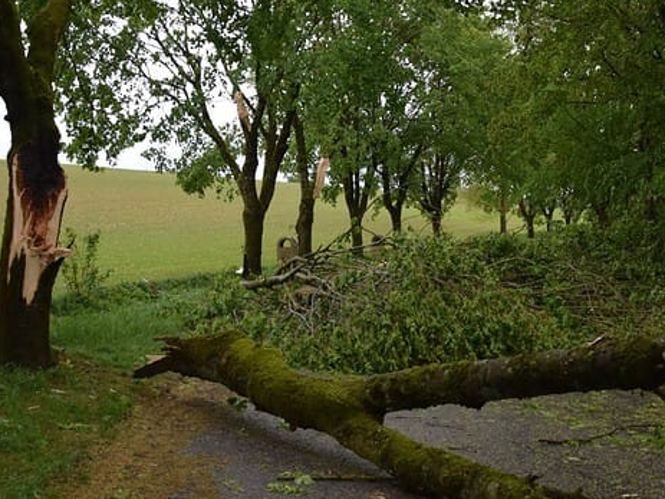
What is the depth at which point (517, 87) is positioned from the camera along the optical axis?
19731 mm

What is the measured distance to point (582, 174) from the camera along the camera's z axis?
16547 mm

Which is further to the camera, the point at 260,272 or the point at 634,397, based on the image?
the point at 260,272

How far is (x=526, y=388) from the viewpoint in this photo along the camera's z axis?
5.10 meters

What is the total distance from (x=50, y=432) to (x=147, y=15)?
720cm

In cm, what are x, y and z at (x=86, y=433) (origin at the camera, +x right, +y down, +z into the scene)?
(-223, 166, 692)

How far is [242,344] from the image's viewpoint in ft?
26.9

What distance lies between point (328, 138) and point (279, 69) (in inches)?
243

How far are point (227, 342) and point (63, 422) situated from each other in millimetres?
1899

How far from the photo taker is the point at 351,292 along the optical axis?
36.4 ft

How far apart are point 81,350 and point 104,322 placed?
6.36 feet

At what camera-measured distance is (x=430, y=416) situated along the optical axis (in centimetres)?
837

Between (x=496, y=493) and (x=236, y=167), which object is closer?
(x=496, y=493)

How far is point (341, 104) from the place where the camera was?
19.3 m

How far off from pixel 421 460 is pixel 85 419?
3472 millimetres

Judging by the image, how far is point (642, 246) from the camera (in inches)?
594

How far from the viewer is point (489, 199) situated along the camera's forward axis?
36.6m

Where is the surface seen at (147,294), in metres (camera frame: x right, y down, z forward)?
(-4.14, 0.98, 16.84)

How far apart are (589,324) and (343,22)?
11.2 meters

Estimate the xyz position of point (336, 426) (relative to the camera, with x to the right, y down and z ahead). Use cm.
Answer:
(4, 150, 643)

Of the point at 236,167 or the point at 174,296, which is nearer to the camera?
the point at 174,296

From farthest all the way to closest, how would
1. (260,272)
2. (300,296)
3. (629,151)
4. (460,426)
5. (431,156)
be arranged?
1. (431,156)
2. (260,272)
3. (629,151)
4. (300,296)
5. (460,426)

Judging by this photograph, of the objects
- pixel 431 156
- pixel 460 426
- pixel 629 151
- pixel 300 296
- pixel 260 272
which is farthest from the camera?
pixel 431 156
